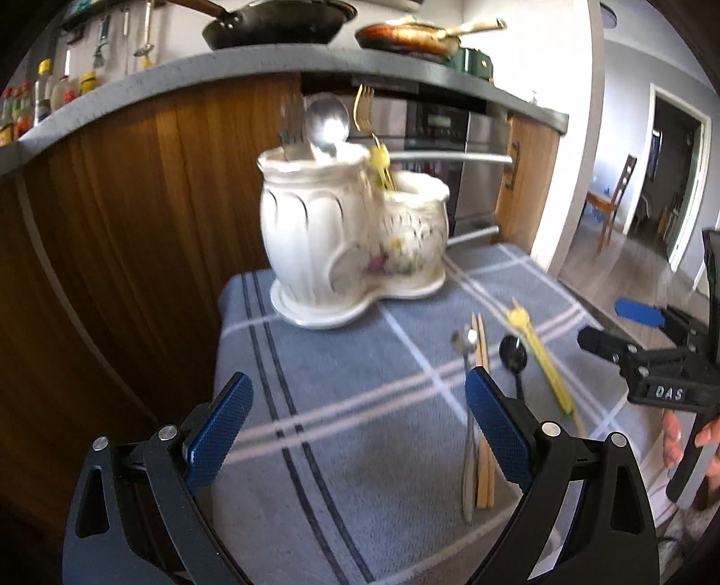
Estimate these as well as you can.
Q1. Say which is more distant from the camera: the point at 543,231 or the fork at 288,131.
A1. point at 543,231

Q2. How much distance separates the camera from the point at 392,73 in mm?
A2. 346

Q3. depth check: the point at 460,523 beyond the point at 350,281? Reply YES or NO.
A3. NO

